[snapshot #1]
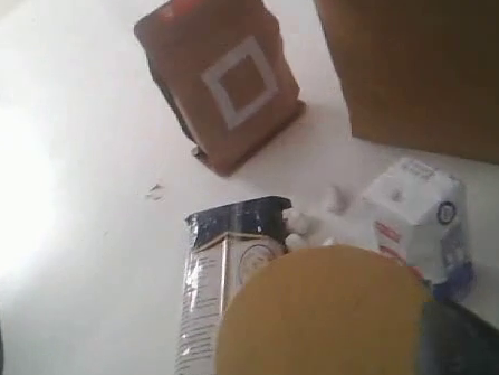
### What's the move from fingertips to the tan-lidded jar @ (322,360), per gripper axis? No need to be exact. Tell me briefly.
The tan-lidded jar @ (322,360) is 4 centimeters to the right, 6 centimeters down and 7 centimeters forward.

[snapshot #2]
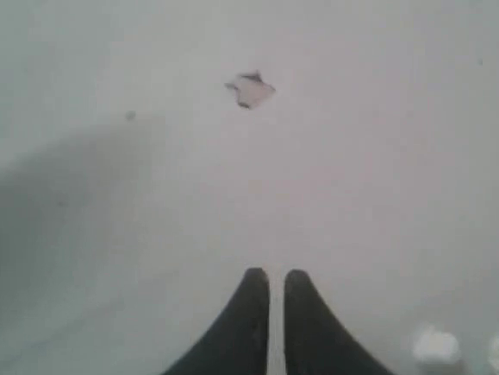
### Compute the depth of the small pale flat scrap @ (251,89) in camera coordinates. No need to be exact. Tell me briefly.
Close to 24 centimeters.

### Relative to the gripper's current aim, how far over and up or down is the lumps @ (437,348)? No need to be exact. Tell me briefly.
That's 8 centimeters to the right and 7 centimeters down.

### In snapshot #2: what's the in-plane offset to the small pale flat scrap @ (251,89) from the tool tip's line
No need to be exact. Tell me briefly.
Move 1 centimeter to the left and 4 centimeters up.

